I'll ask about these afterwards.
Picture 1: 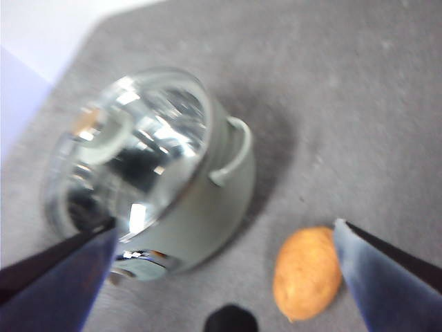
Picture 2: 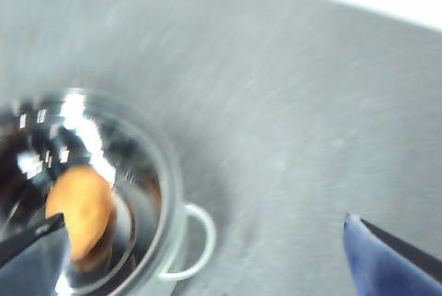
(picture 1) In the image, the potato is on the right.
